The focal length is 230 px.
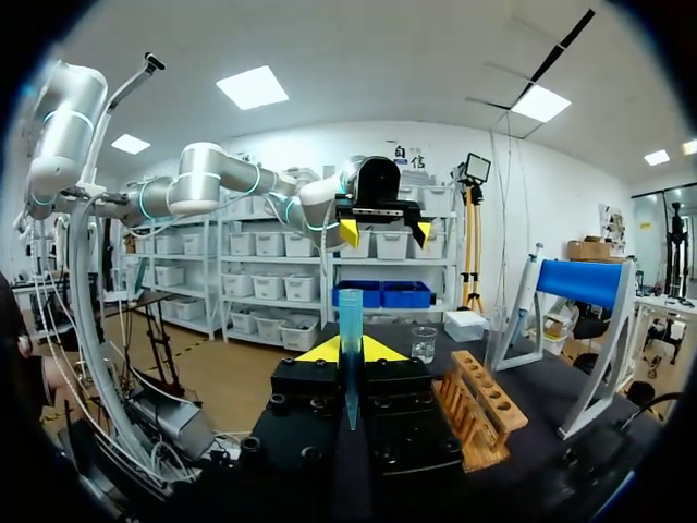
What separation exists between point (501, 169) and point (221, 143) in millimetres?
3889

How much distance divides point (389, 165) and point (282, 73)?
2091mm

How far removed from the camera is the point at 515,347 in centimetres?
51.4

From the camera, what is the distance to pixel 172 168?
9.286 ft

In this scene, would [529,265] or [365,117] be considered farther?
[365,117]

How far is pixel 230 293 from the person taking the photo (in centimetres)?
211.2

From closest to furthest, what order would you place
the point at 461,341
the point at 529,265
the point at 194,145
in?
the point at 529,265 → the point at 194,145 → the point at 461,341

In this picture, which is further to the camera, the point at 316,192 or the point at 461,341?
the point at 461,341

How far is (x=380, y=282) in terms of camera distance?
237.1 centimetres

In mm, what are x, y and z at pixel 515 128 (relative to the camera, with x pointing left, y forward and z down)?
(-2115, 2089, -1648)

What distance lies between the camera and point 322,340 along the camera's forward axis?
27.06 inches

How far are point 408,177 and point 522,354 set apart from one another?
7.542 feet

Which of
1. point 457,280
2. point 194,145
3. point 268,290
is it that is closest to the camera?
point 194,145

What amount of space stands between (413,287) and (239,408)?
1874 mm

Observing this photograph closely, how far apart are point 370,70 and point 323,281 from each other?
2008 millimetres

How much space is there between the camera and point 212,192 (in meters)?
0.480

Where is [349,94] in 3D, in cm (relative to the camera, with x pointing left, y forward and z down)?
(4.4, 197.7, -167.3)

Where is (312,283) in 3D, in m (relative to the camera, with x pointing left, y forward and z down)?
(0.385, 2.113, 0.272)

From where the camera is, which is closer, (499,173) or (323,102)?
(323,102)

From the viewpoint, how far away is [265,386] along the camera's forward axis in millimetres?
1440

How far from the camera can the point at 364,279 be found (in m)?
2.524

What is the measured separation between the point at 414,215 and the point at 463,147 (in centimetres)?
270.9

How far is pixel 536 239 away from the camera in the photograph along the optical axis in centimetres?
232.4
